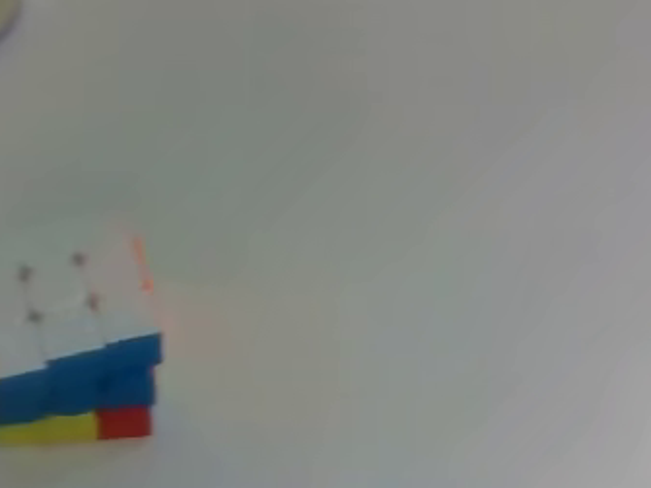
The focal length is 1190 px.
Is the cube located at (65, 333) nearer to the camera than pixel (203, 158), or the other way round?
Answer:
cube located at (65, 333)
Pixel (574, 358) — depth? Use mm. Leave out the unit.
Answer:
468
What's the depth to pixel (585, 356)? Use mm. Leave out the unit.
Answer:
469
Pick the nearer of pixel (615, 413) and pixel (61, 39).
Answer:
pixel (615, 413)
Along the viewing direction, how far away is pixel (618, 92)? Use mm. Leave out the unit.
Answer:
562
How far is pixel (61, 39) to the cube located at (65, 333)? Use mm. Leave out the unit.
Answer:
205
